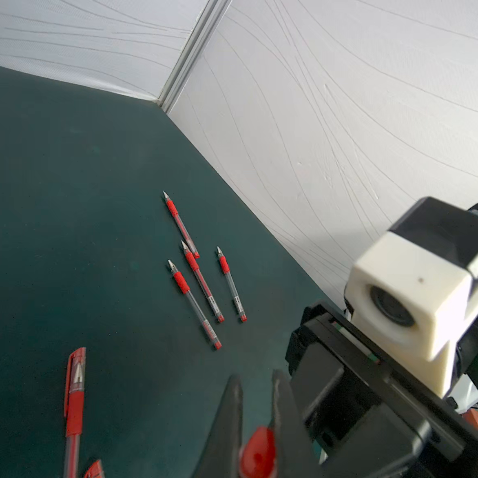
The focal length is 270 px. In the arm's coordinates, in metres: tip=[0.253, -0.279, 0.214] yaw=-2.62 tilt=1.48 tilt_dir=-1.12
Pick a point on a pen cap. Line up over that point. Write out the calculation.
Pen cap: at (257, 454)
Going straight down, the gripper lands: below the image
Offset right in the image ≈ 0.001 m
Offset up in the image ≈ -0.018 m, ignoring height (the point only appears above the landing spot because of the viewpoint)
Image right, in the arm's axes = (cos(yaw), sin(yaw)) = (cos(-2.62), sin(-2.62)) = (-0.867, -0.498)
Image up, in the arm's axes = (-sin(yaw), cos(yaw)) = (0.498, -0.867)
Move = offset right · image right + offset up · image up = 0.001 · (-0.867, -0.498) + (-0.018) · (0.498, -0.867) = (-0.010, 0.015) m
Target = tip + move = (0.253, -0.279) + (-0.010, 0.015) = (0.243, -0.264) m
Length of the move = √((-0.010)² + 0.015²) = 0.018 m
Lined up to begin with (within 0.02 m)? 0.018 < 0.02, so yes
